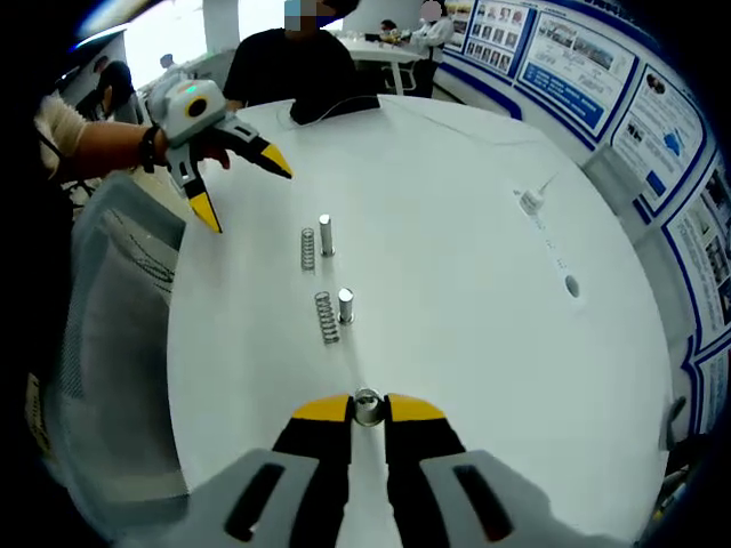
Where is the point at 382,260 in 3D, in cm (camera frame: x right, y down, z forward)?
(1.4, -2.5, 28.3)

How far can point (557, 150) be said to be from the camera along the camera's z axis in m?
0.62

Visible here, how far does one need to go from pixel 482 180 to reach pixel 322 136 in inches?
12.76

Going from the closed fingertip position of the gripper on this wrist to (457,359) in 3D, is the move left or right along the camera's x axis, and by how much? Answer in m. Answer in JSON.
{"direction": "right", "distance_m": 0.089}

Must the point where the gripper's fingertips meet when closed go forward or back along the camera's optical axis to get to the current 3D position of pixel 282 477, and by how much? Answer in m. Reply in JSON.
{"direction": "back", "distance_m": 0.081}

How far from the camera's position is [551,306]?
279 mm

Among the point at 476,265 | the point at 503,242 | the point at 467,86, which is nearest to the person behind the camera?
the point at 476,265

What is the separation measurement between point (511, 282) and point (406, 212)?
6.93 inches

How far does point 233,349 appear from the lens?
0.708 feet

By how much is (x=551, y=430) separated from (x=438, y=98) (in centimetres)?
363.6

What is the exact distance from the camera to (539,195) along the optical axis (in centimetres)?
33.9

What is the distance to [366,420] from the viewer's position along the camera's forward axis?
10.8 centimetres

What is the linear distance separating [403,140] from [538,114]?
230.5cm

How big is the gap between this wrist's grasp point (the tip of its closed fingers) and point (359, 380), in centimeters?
9.9

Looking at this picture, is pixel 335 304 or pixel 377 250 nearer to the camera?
pixel 335 304

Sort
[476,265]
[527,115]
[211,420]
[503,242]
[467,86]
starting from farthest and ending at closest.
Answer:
[467,86], [527,115], [503,242], [476,265], [211,420]

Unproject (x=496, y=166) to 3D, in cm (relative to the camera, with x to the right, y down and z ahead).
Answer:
(27.6, -25.3, 43.1)

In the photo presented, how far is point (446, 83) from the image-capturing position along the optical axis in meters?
2.60

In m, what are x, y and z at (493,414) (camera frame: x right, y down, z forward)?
(0.134, 0.145, 0.207)

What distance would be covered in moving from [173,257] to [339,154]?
36.0cm

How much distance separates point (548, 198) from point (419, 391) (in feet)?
1.66

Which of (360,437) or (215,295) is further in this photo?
(215,295)

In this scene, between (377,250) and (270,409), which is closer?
(270,409)

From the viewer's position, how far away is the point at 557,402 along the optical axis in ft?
0.70

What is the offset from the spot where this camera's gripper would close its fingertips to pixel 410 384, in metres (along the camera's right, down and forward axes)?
(0.036, 0.039, 0.094)

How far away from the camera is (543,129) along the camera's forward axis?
150.4cm

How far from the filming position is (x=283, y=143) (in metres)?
0.40
